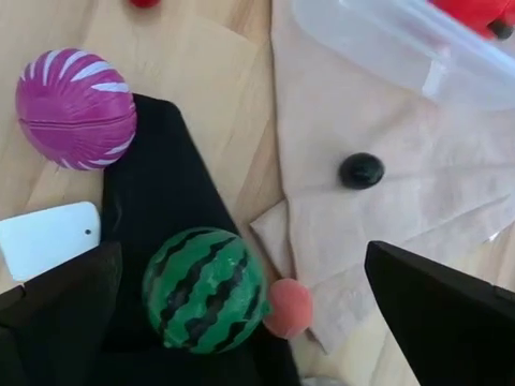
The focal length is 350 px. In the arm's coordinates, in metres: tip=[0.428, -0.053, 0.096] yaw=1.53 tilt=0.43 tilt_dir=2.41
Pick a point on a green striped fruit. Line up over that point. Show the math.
Green striped fruit: pixel (203, 290)
Spot straight below the gripper: (200, 229)
Offset right in the image ≈ -0.003 m
Offset up in the image ≈ -0.024 m
Image right, in the arm's axes = (cos(yaw), sin(yaw)) = (cos(1.53), sin(1.53)) = (0.041, 0.999)
Image up, in the arm's axes = (-sin(yaw), cos(yaw)) = (-0.999, 0.041)
Move = offset right · image right + offset up · image up = -0.003 · (0.041, 0.999) + (-0.024) · (-0.999, 0.041) = (0.024, -0.004) m
Target = tip + move = (0.428, -0.053) + (0.024, -0.004) = (0.452, -0.057) m
Length of the move = √(0.024² + (-0.004)²) = 0.024 m
Lined up before the move (within 0.02 m)? 0.024 ≥ 0.02, so no
